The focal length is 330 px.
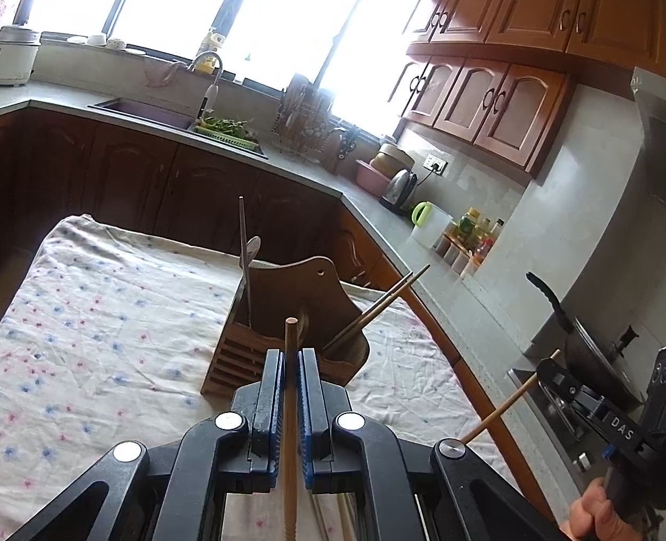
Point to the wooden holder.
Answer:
[263, 348]

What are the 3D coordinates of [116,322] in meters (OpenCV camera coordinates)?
(-0.266, 0.065, 0.340)

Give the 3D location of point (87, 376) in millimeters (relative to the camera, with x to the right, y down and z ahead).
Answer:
(-252, 113, 261)

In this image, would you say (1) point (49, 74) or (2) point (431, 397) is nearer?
(2) point (431, 397)

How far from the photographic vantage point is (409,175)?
152.3cm

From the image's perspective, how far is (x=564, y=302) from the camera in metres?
0.775

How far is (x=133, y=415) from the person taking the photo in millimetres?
262

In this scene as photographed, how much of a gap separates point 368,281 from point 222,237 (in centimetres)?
67.0

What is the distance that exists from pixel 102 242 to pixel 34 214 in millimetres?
1069

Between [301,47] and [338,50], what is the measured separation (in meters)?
0.231

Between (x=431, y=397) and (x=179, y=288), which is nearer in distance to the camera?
(x=179, y=288)

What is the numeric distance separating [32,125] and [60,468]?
4.401 feet

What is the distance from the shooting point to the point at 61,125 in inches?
33.28

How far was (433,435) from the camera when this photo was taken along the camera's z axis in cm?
46.3

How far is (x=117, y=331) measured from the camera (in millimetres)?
334

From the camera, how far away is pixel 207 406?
32.3 cm

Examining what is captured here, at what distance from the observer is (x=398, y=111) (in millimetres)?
1657

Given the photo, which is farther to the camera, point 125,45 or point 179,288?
point 125,45
